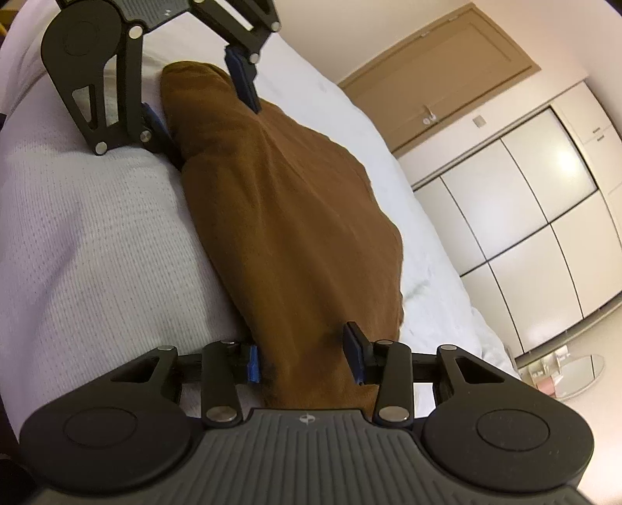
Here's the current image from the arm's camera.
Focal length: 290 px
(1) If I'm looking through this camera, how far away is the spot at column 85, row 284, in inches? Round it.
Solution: About 4 inches.
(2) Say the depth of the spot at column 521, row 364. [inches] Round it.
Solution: 71 inches, roughly.
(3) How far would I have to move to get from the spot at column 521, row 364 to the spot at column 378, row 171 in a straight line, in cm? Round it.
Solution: approx 214 centimetres
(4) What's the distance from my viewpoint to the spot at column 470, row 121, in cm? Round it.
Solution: About 181 centimetres.
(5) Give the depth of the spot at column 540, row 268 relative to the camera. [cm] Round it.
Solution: 174 centimetres from the camera.
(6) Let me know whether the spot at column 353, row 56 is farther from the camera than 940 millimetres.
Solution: yes
